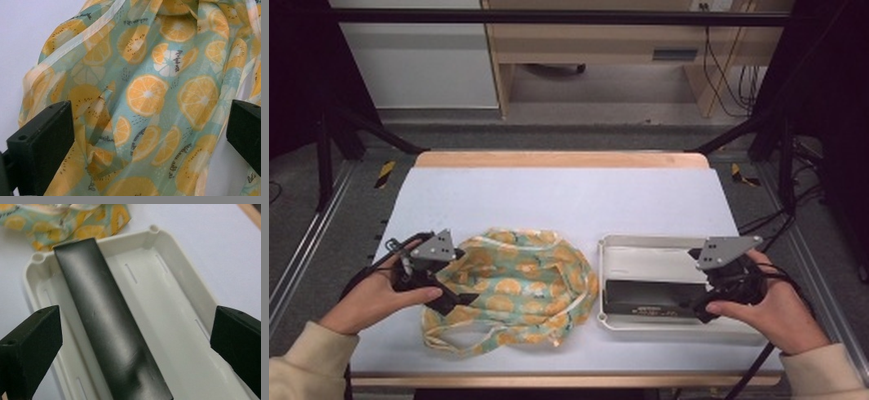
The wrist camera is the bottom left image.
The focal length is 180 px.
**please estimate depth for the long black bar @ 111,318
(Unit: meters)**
0.166 meters

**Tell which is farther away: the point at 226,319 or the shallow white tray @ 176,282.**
the shallow white tray @ 176,282

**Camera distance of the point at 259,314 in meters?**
0.286 meters

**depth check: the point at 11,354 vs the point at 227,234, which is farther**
the point at 227,234

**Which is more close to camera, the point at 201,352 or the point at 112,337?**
the point at 112,337

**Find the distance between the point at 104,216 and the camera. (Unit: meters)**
0.239 meters

